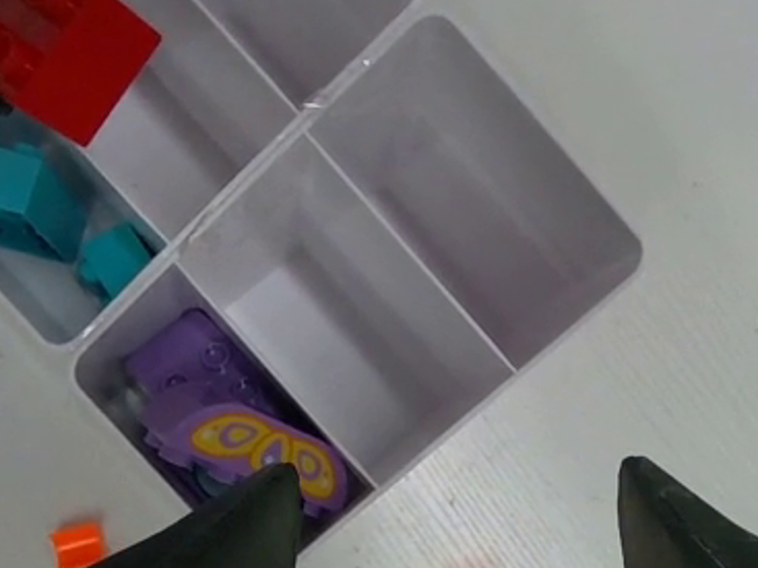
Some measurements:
(1) Which has less clearance from the photo's bottom edge, the teal lego at pixel (x=3, y=191) or the red block at pixel (x=50, y=38)?
Solution: the teal lego
(2) If depth is the z coordinate along the optical axis, pointing away from the lens, is the depth of the teal lego at pixel (x=3, y=191) higher than that of the red block at pixel (x=50, y=38)?
Solution: yes
(3) If someone wrongly assumed the red block at pixel (x=50, y=38) and the teal lego at pixel (x=3, y=191) were equally far from the camera, would they underestimate or overestimate how big the teal lego at pixel (x=3, y=191) is compared with the red block at pixel (x=50, y=38)?
Solution: underestimate
(4) I want to add a text label beside the teal lego at pixel (x=3, y=191) on its side facing the gripper. Should it go to the left or right of the teal lego at pixel (x=3, y=191)?
Solution: right
